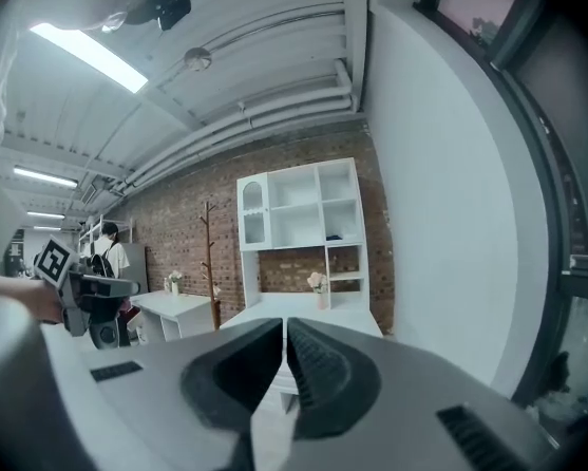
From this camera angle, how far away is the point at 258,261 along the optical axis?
1592mm

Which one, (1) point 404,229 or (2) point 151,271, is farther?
(2) point 151,271

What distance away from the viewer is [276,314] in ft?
3.728

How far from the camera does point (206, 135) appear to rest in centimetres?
151.2

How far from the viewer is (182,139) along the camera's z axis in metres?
1.405

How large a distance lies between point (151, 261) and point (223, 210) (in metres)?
1.659

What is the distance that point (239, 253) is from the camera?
64.96 inches

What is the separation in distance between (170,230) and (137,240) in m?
1.056

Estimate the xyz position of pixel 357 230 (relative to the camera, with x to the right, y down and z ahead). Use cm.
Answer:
(48.1, -3.7, 118.1)

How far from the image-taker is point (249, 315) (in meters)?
1.126

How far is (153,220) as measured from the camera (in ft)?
6.704

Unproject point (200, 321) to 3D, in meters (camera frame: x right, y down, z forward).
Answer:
(-0.948, 0.875, 1.352)

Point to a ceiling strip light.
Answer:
(91,55)

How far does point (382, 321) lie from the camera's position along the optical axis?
130.2 centimetres

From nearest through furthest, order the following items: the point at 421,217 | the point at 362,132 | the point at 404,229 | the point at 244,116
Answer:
the point at 421,217, the point at 404,229, the point at 244,116, the point at 362,132

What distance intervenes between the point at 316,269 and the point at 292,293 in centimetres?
31.3

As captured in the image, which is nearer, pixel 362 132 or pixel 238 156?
pixel 362 132

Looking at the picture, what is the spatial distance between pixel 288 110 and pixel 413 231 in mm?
1468
